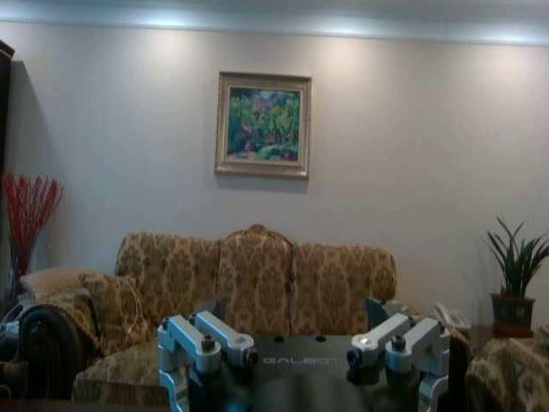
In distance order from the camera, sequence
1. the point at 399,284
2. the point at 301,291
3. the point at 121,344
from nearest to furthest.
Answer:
the point at 121,344, the point at 301,291, the point at 399,284

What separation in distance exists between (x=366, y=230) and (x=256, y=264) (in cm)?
93.6

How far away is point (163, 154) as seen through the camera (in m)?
2.39

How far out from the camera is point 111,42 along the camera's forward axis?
2.49 metres

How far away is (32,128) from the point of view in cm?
244.4

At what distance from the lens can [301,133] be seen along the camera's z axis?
237.0 centimetres

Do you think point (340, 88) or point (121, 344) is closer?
point (121, 344)

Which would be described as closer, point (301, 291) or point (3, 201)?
point (301, 291)

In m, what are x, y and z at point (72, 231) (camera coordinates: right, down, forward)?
(-1.678, 0.160, 2.355)

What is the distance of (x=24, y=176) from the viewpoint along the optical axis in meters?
2.25

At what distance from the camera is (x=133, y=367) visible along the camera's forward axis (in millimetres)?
1387

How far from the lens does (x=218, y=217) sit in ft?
7.69

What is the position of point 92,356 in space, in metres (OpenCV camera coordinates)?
(-0.937, 0.580, 1.450)

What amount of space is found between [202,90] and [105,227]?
3.850 ft

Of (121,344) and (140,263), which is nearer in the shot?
(121,344)

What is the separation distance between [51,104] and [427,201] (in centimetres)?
323.8

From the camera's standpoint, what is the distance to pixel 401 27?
7.984 feet

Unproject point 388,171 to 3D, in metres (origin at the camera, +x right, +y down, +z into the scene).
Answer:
(0.946, -0.214, 2.334)

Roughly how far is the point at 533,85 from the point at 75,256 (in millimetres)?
3961

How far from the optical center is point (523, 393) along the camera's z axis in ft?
3.50

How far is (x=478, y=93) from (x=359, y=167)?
1.12m

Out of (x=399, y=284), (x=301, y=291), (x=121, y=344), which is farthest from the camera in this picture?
(x=399, y=284)

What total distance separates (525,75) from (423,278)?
5.119ft
